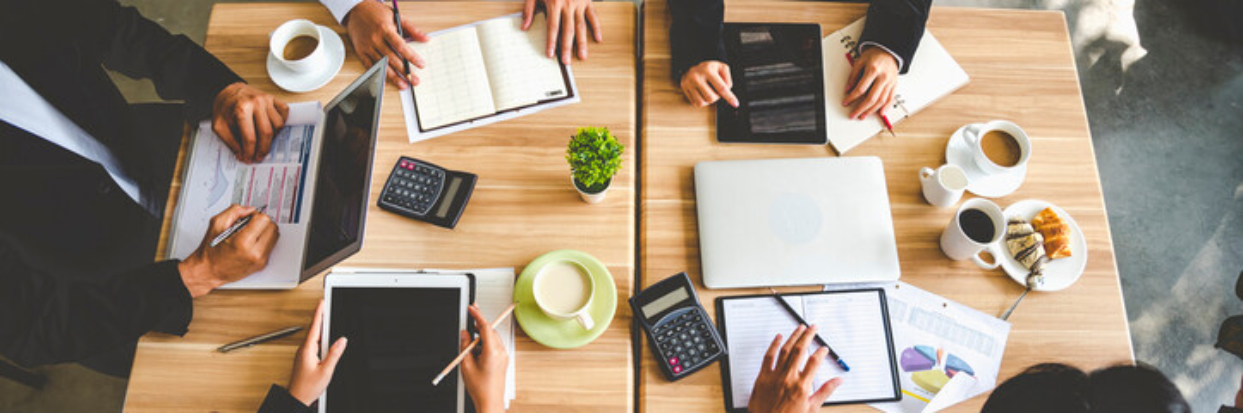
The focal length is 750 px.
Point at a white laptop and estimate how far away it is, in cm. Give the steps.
Pixel: (291, 184)
Endpoints: (171, 257), (379, 119)
Size in the image = √((379 - 171)² + (257 - 119)²) = 250 px
Physical size ≈ 38.9 cm
Depth = focal length · physical size / size in the image = 750 · 38.9 / 250 = 116.7 cm
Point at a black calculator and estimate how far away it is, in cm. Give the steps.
Pixel: (678, 327)
Endpoints: (657, 283), (698, 369)
Size in the image = √((698 - 657)² + (369 - 283)²) = 95 px
Physical size ≈ 14.5 cm
Depth = focal length · physical size / size in the image = 750 · 14.5 / 95 = 114.5 cm
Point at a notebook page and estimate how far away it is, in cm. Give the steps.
Pixel: (853, 343)
Endpoints: (838, 293), (874, 398)
Size in the image = √((874 - 838)² + (398 - 293)²) = 111 px
Physical size ≈ 17.1 cm
Depth = focal length · physical size / size in the image = 750 · 17.1 / 111 = 115.5 cm
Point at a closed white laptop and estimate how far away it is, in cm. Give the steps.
Pixel: (795, 222)
Endpoints: (698, 217), (893, 224)
Size in the image = √((893 - 698)² + (224 - 217)²) = 195 px
Physical size ≈ 30.9 cm
Depth = focal length · physical size / size in the image = 750 · 30.9 / 195 = 118.8 cm
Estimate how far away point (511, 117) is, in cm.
127.4
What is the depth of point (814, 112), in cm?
127.1
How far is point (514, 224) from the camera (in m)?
1.205
